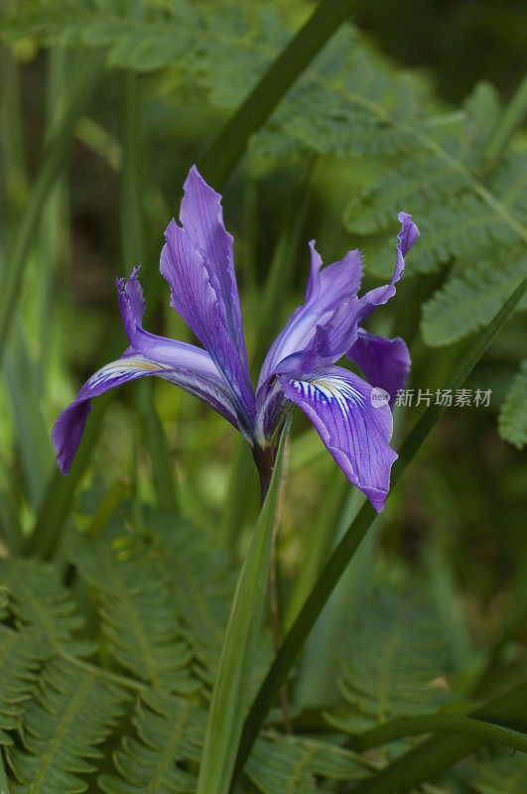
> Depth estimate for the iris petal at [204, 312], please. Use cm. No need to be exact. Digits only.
27
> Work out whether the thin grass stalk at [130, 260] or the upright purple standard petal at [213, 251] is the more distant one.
thin grass stalk
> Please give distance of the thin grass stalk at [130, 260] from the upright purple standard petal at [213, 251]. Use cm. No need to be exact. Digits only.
14
